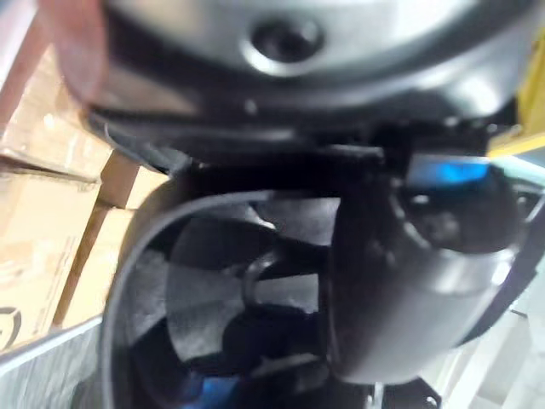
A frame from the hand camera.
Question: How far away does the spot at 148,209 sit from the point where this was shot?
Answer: 8 cm

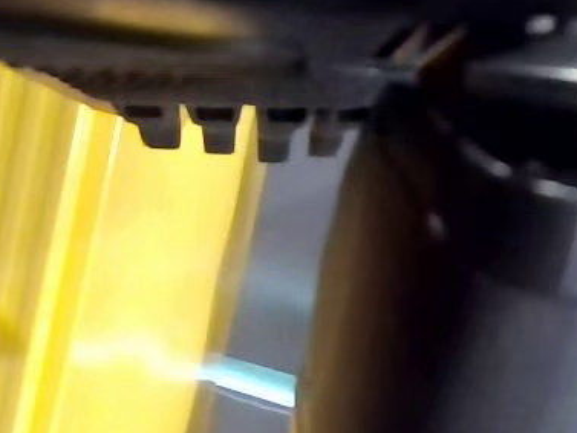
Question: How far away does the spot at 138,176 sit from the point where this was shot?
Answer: 18 cm

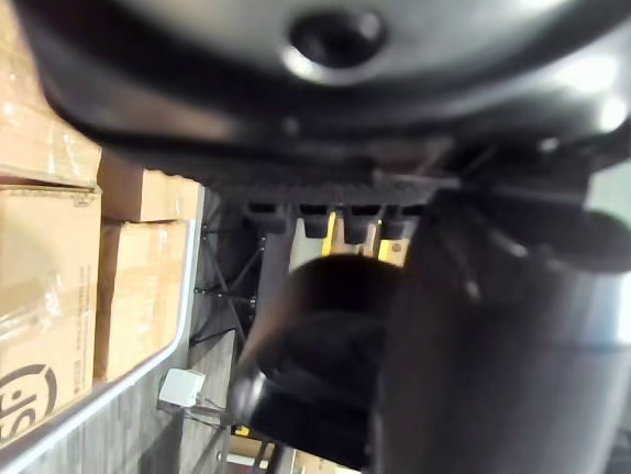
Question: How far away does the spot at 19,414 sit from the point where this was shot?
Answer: 35 cm

